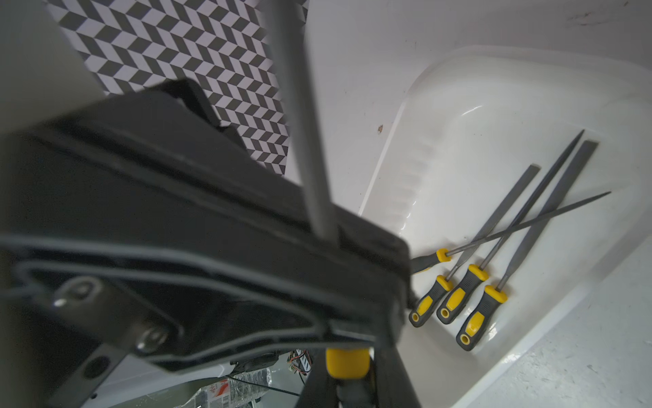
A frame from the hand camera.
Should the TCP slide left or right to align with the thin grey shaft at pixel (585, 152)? right
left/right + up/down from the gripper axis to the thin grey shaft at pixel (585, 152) right by 16.7 centimetres and up by 5.2 centimetres
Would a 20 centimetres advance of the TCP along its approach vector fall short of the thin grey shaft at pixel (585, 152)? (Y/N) N
